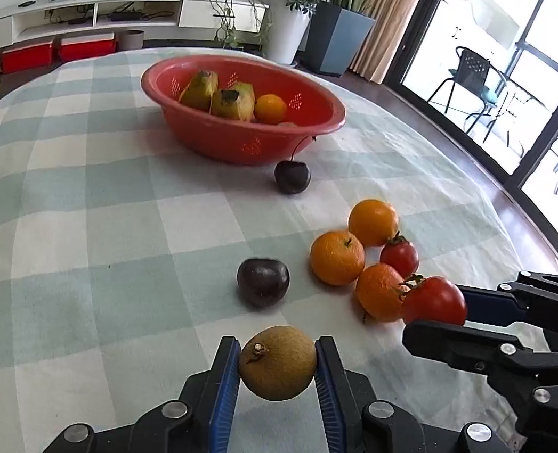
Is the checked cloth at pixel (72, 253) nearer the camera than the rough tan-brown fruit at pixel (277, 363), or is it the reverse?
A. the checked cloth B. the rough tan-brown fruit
B. the rough tan-brown fruit
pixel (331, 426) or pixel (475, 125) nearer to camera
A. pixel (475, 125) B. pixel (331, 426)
B. pixel (331, 426)
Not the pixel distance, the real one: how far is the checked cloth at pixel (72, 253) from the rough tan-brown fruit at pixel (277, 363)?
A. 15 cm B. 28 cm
A. 15 cm
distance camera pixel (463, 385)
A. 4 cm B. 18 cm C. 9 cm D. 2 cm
B. 18 cm
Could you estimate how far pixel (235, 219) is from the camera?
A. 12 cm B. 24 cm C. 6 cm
B. 24 cm
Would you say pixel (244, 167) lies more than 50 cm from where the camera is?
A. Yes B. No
B. No
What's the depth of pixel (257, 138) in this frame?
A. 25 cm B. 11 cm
A. 25 cm
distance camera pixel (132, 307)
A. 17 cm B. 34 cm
A. 17 cm
